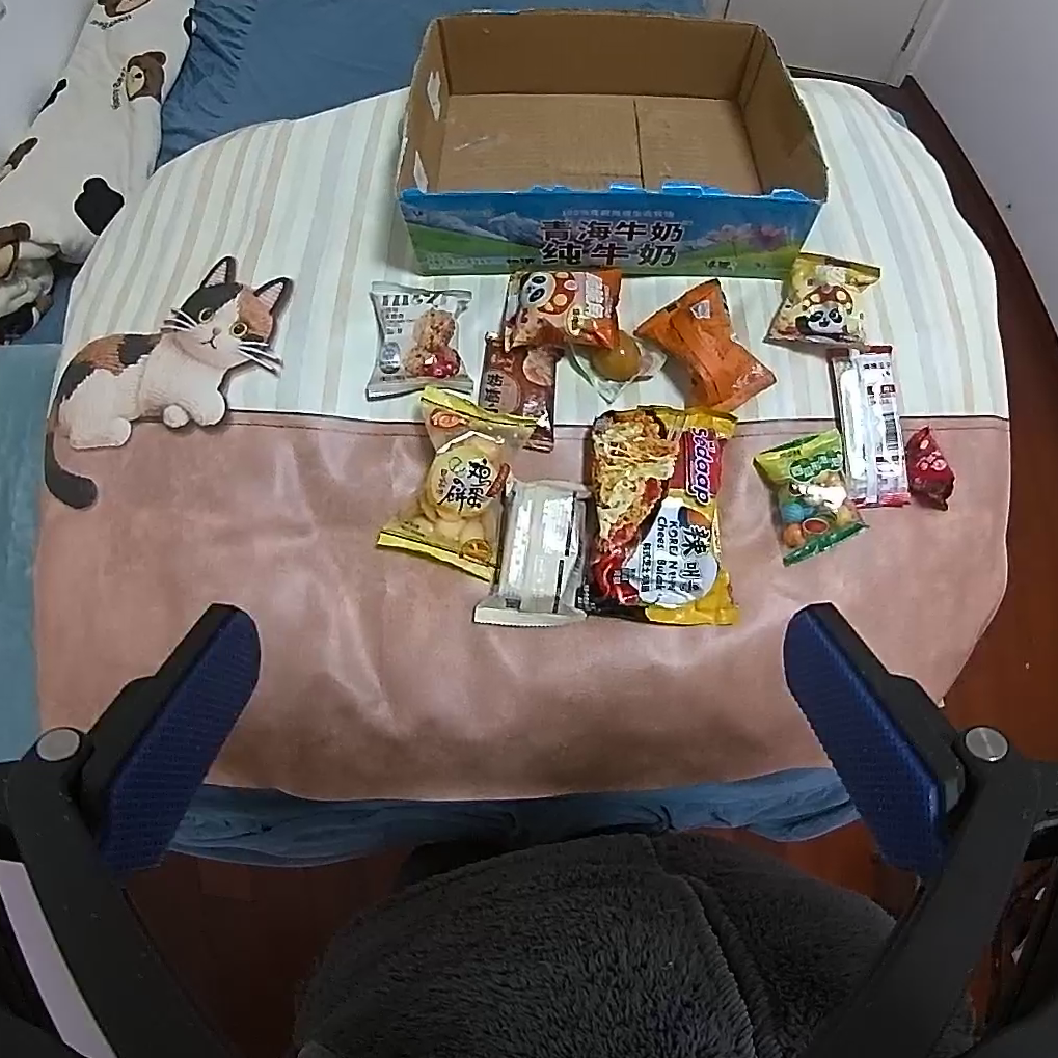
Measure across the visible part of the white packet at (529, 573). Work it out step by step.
True span ≈ 9.5 cm
Edge pixels: (528, 627), (531, 482)
Span in pixels = √((531 - 528)² + (627 - 482)²) = 145 px
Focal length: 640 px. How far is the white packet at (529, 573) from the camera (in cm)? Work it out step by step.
Depth = focal length × true span / span in pixels = 640 × 9.5 / 145 = 41.9 cm
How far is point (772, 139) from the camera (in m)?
0.450
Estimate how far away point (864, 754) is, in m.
0.086
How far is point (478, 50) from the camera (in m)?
0.467
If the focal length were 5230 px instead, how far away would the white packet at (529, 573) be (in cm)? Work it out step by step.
Depth = focal length × true span / span in pixels = 5230 × 9.5 / 145 = 342.7 cm
